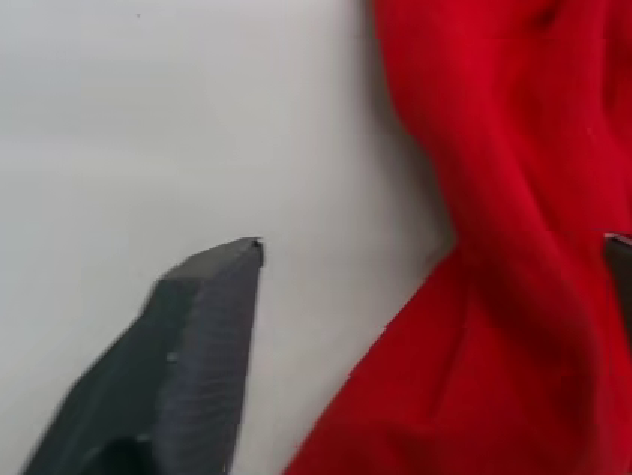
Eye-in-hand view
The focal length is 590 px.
Along the camera's viewing axis, the point at 119,370 is 66 millimetres out.
Along the camera's viewing axis, the point at 371,326 is 126 millimetres out.
Along the camera's viewing axis, the point at 410,349 is 123 millimetres out.
Along the camera's viewing axis, the point at 566,172 is 127 millimetres out.
Along the camera's viewing axis, the point at 188,414 is 67 millimetres out.
Along the camera's viewing axis, the point at 346,117 is 140 millimetres out.
Relative to the camera, the point at 346,0 sits at a depth of 150 millimetres.
